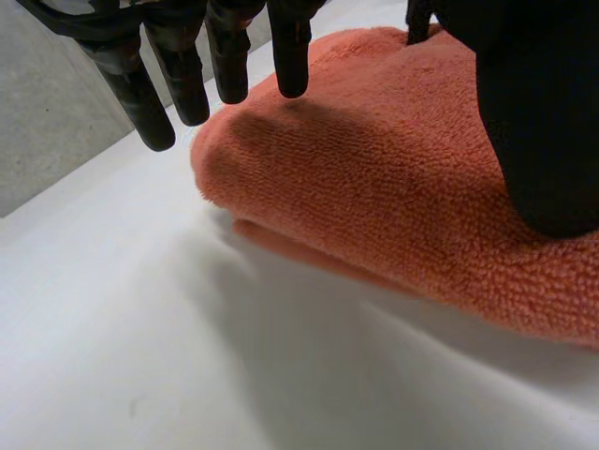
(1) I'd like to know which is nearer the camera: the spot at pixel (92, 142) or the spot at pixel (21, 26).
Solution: The spot at pixel (21, 26).
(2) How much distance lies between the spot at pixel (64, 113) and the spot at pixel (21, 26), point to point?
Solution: 4.5 in.
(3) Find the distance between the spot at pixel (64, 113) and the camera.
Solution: 21.3 in.
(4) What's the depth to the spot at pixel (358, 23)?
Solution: 19.8 in.
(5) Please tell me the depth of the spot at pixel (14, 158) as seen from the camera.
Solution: 20.5 in.
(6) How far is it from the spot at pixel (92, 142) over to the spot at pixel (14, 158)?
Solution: 4.1 in.
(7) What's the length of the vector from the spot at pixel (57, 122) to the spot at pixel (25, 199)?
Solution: 4.9 in.
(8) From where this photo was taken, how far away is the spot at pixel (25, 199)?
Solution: 21.3 in.
